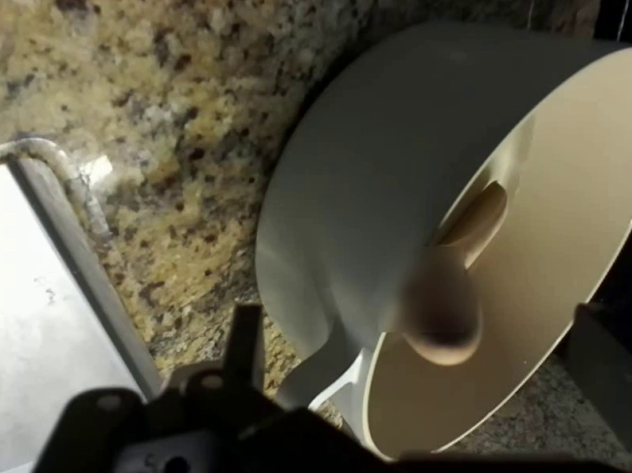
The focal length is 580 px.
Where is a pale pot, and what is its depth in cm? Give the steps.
Pixel: (373, 159)
Edge pixels: (338, 411), (540, 34)
Size in pixels = √((540 − 338)² + (411 − 34)²) = 428 px
Actual size ≈ 19.6 cm
Distance = focal length × actual size ÷ size in pixels = 580 × 19.6 ÷ 428 = 26.6 cm
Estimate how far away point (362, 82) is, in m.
0.275
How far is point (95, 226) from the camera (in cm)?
25.1
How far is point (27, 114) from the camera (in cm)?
20.9
